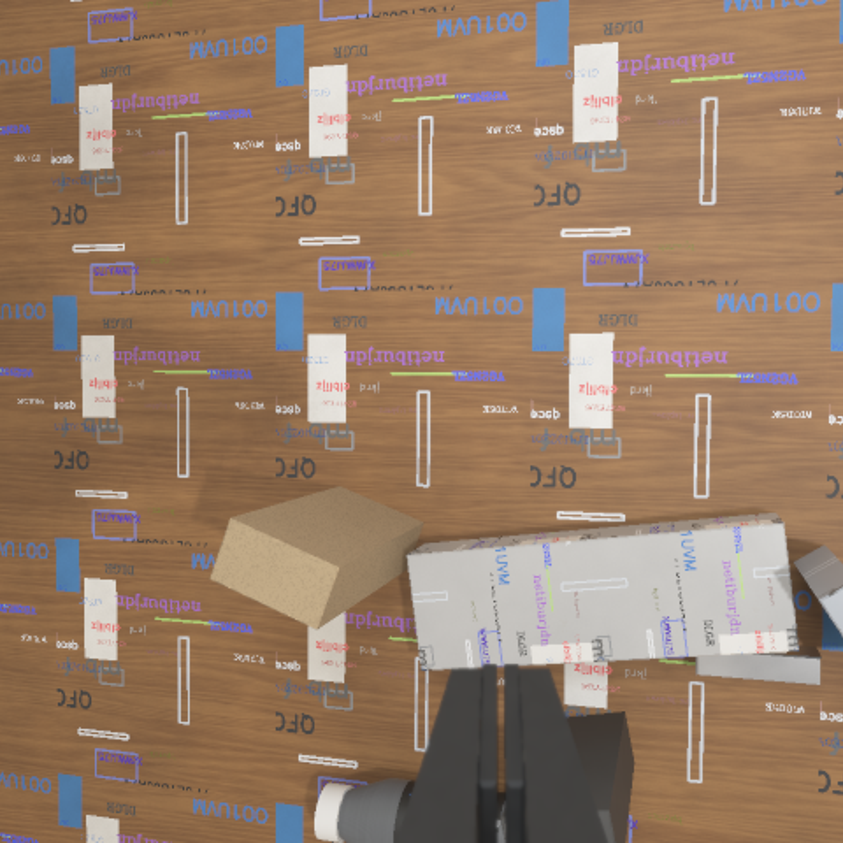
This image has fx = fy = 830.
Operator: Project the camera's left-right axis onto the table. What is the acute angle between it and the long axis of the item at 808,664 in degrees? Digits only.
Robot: 0
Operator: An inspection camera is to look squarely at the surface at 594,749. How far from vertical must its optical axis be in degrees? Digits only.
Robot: 90
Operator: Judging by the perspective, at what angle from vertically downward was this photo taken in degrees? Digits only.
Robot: 18
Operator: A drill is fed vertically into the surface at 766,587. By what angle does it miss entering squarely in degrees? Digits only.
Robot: 0
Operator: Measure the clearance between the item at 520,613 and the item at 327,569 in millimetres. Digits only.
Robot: 5
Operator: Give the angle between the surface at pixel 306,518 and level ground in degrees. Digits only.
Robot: 90
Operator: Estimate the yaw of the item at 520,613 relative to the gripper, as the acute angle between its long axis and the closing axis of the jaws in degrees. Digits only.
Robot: 7
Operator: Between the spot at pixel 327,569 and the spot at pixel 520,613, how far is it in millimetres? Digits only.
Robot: 120
